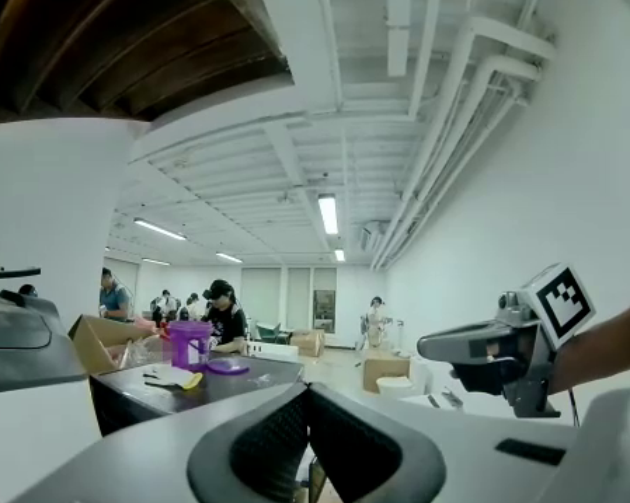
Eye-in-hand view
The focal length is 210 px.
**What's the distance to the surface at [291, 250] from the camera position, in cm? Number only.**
522.5

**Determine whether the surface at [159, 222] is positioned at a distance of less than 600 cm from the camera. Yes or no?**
yes

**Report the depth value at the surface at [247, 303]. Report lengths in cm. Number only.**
512.4

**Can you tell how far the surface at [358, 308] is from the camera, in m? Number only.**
4.938

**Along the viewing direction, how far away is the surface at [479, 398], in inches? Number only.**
47.0

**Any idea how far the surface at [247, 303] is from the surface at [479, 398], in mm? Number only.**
4979

